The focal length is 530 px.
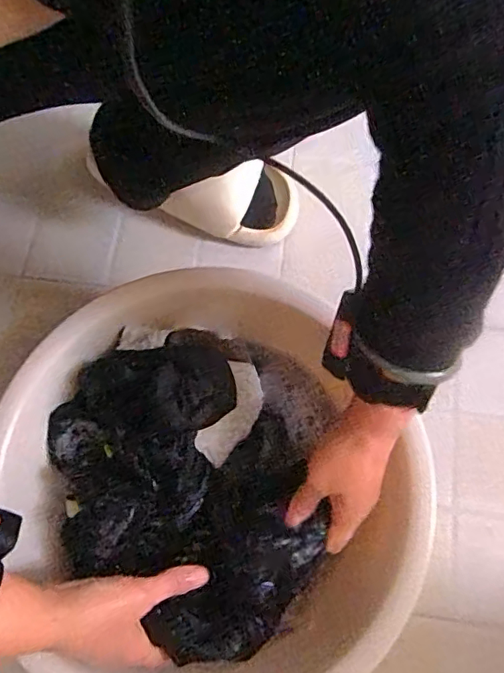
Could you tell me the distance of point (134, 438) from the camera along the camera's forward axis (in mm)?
470

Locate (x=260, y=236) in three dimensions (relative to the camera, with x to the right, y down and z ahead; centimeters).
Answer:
(0.9, -11.7, 62.3)

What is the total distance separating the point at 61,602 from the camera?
1.130 ft

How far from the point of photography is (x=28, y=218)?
64.9 cm

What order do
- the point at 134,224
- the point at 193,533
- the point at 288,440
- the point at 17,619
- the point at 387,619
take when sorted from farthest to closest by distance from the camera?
the point at 134,224
the point at 288,440
the point at 193,533
the point at 387,619
the point at 17,619

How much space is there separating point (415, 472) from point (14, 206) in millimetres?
542

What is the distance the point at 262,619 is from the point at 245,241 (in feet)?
1.28

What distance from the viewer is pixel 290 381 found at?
543 millimetres

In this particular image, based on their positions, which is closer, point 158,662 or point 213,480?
point 158,662

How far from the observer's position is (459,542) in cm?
53.9

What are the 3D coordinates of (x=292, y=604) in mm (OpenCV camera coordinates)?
(34, 225, 445)

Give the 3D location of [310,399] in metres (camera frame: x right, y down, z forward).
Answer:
(0.059, 0.064, 0.538)

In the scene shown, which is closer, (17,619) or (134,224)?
(17,619)

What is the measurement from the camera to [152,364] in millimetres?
460

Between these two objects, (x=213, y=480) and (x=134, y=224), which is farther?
(x=134, y=224)

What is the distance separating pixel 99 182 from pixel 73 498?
0.38 m

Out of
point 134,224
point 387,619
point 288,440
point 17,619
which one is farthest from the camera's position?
point 134,224

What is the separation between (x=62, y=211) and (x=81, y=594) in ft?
1.50

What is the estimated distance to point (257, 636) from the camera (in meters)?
0.44

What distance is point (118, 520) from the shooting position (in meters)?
0.46

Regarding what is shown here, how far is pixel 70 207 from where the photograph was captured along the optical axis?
0.66 meters

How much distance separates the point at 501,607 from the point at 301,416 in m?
0.27

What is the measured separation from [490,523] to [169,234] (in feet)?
1.57
